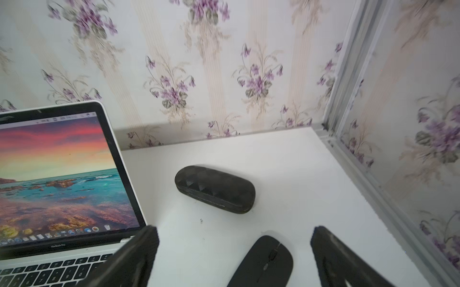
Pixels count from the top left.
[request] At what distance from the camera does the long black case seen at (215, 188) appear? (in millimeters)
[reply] That's 284 mm.
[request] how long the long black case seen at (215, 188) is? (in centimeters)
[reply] Best guess, 15.4 cm.
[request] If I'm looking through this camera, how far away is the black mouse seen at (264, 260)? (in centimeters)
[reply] Maybe 21.4 cm.
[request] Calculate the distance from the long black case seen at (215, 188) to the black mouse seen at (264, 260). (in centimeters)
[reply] About 12.2 cm, straight-line.
